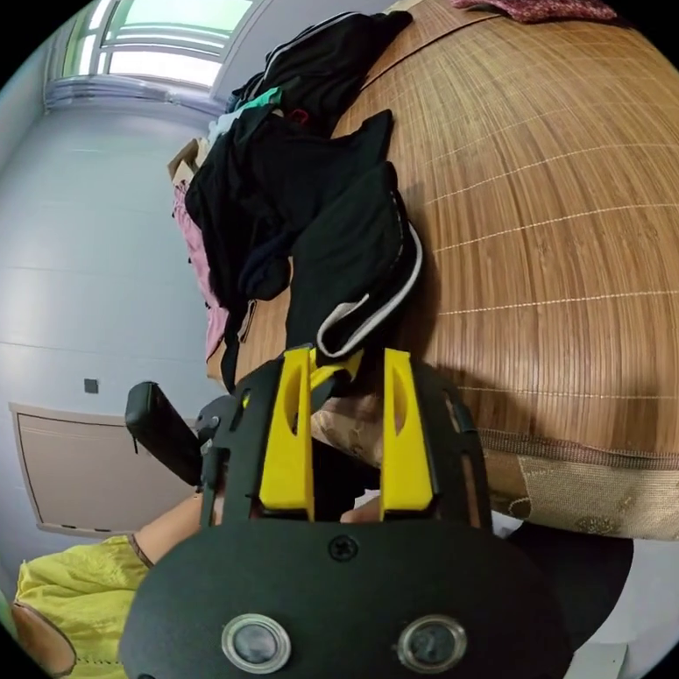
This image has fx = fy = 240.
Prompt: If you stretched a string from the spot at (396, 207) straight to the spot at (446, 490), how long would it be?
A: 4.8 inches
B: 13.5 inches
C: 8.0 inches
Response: C

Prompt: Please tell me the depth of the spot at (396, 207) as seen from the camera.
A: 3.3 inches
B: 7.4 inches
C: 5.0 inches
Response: B

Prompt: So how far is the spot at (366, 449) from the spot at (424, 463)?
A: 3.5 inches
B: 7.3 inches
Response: B

